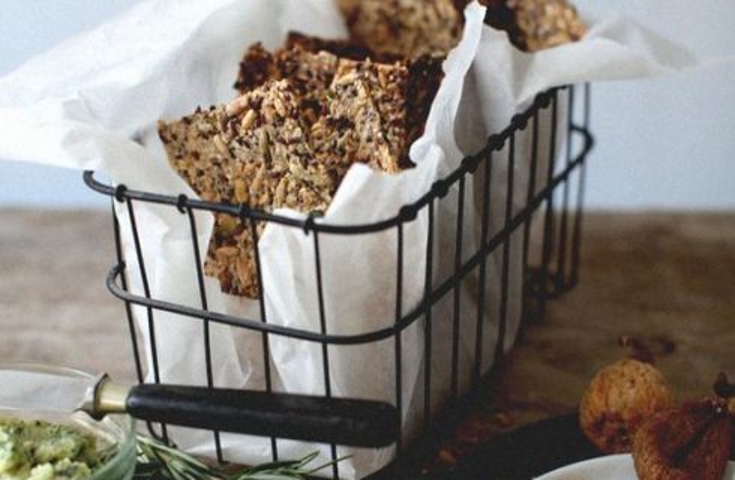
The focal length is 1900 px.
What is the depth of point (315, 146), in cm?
70.8
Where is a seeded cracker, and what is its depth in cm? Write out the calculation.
Location: (246, 171)
Edges: (236, 293), (254, 90)
Span in the image = √((254 - 236)² + (293 - 90)²) = 204 px
Physical span ≈ 7.5 cm
Distance = focal length × physical span / span in the image = 1900 × 7.5 / 204 = 69.9 cm
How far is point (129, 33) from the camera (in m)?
0.727
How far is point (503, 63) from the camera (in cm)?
74.8
